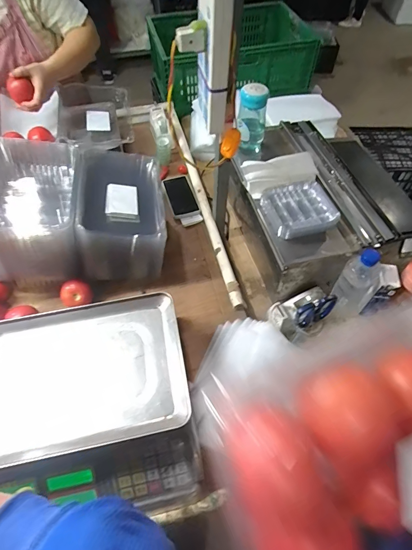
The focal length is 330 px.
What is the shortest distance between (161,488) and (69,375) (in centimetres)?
23.1

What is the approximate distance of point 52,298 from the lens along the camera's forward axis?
30.85 inches

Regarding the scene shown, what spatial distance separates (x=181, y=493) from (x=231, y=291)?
393mm

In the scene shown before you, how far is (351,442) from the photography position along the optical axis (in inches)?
8.21

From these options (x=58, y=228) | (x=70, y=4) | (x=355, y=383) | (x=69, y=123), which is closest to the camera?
(x=355, y=383)

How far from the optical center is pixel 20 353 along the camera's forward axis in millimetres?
571

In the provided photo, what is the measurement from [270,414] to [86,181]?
71.7 centimetres

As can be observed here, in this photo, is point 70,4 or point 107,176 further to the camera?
point 70,4

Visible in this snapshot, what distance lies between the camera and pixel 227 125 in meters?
0.659

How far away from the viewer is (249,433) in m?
0.221

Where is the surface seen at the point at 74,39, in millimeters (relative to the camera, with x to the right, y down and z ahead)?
(-367, -659, 918)

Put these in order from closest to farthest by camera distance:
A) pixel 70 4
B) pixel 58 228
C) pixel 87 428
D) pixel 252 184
1. pixel 87 428
2. pixel 58 228
3. pixel 252 184
4. pixel 70 4

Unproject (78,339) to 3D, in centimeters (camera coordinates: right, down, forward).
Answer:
(-22.4, 11.4, 57.8)

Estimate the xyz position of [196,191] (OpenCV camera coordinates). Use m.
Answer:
(-0.026, -0.236, 0.932)

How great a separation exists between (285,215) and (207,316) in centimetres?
27.9

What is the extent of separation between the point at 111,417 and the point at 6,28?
102.3 cm

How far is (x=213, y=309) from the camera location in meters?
0.731

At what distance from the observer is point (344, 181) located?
821 millimetres

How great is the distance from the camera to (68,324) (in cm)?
59.2

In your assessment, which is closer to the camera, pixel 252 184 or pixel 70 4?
pixel 252 184

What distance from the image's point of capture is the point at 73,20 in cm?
87.5

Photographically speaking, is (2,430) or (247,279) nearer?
(2,430)

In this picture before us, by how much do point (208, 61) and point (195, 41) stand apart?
35 mm
